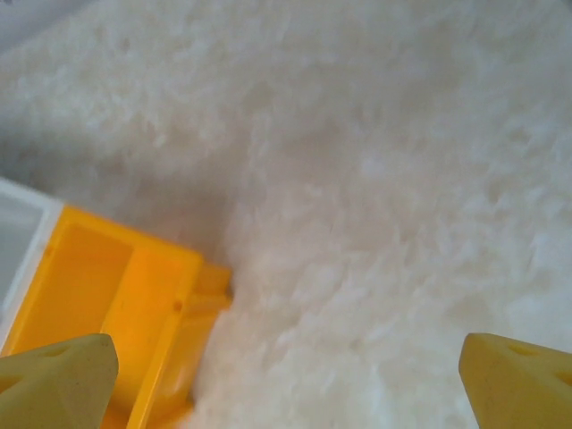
Along the gripper's pointing direction, would the orange bin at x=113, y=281 lie beyond a 400 millimeters advance? True or false?
false
Is the orange bin left or right of the robot hand? Answer in a sentence.
I'd say left.
